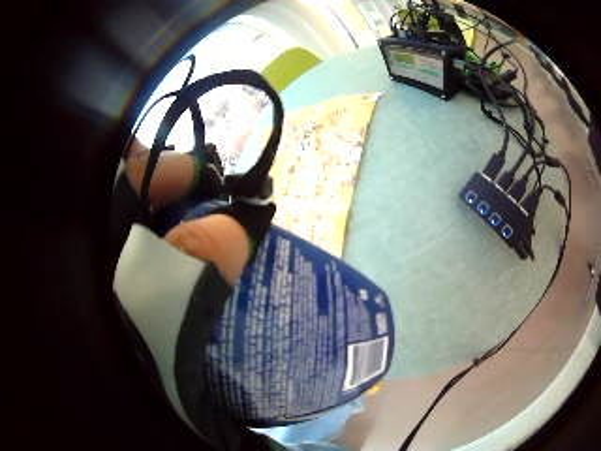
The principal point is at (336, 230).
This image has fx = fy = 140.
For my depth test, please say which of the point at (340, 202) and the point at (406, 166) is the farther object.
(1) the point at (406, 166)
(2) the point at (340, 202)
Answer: (2) the point at (340, 202)
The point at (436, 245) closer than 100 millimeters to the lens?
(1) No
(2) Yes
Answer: (1) No
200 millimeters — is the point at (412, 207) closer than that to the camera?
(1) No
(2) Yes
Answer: (2) Yes
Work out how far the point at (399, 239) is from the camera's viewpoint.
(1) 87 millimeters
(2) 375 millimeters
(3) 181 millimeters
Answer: (3) 181 millimeters
